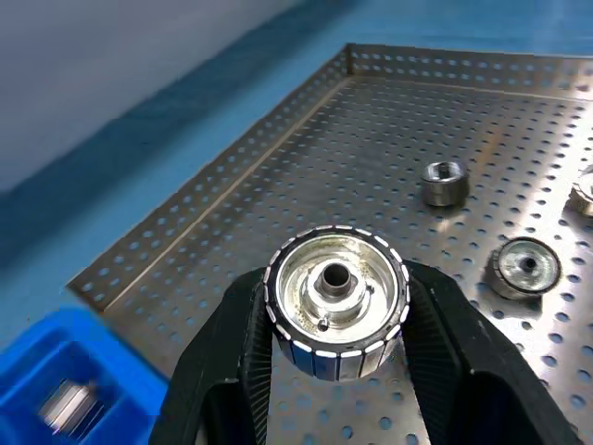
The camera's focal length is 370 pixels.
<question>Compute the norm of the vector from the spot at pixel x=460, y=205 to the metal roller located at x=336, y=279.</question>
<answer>about 22.6 centimetres</answer>
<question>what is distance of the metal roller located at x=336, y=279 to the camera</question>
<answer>about 9.5 centimetres</answer>
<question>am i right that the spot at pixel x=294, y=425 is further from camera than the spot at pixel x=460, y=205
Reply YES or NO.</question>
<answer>NO</answer>
